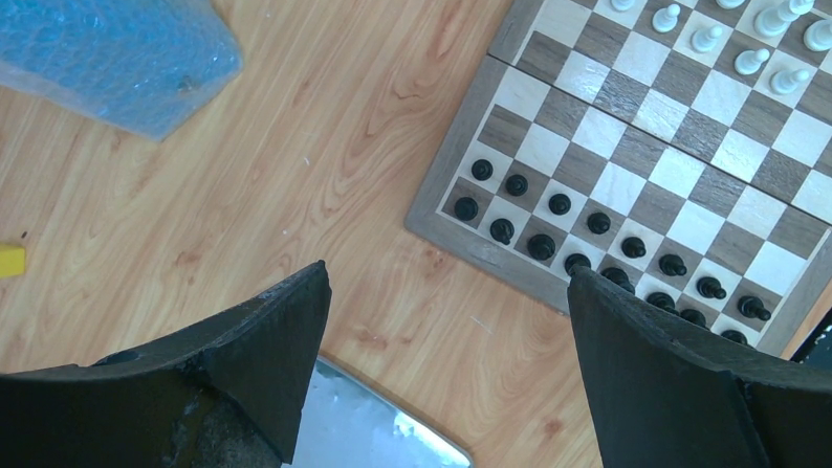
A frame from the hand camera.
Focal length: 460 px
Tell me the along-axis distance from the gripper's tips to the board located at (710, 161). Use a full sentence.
The forward distance from the fingertips along the gripper's pointing direction to the board located at (710, 161) is 6.0 inches.

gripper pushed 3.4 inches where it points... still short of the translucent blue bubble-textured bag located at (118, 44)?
Yes.

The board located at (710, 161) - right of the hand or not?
Yes.

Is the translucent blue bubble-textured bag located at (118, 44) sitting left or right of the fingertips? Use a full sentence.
To line up with the translucent blue bubble-textured bag located at (118, 44), the gripper must shift left.

